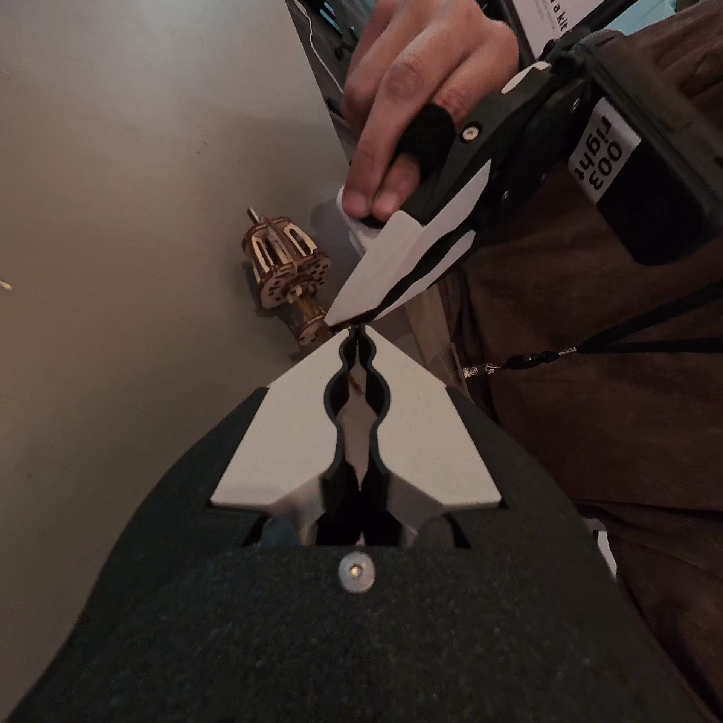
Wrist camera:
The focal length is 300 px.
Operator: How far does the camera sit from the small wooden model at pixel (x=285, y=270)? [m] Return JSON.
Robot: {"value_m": 0.150}
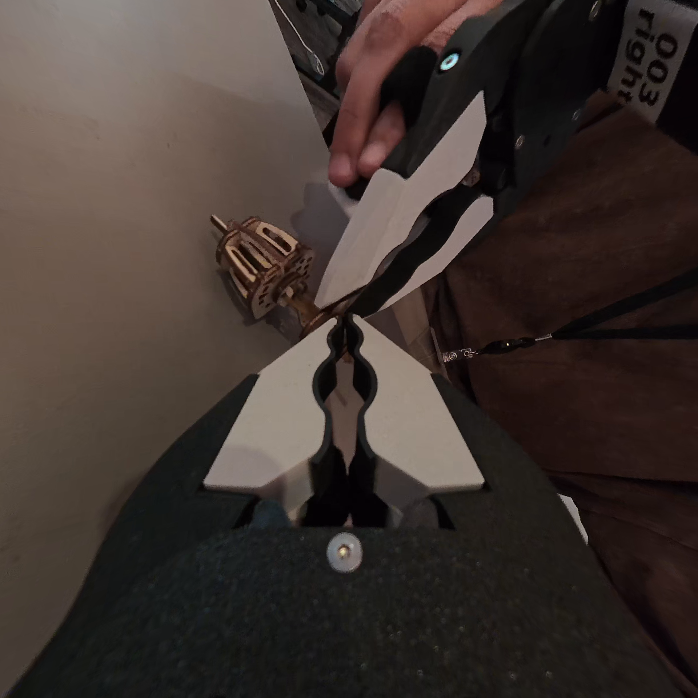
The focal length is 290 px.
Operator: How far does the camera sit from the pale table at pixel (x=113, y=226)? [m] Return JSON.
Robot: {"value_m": 0.132}
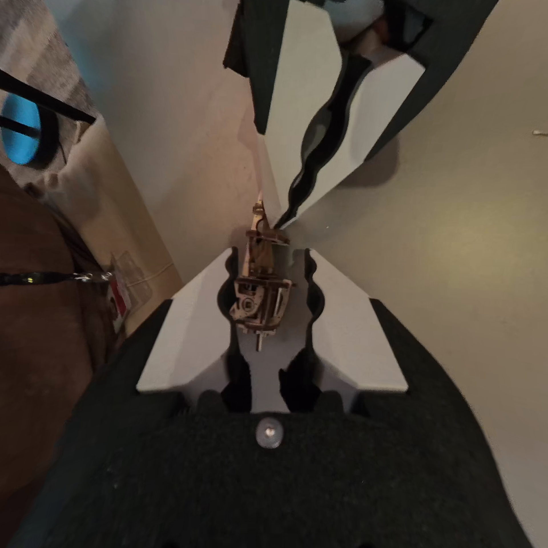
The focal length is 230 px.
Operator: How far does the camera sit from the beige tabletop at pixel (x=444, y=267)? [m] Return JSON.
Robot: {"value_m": 0.149}
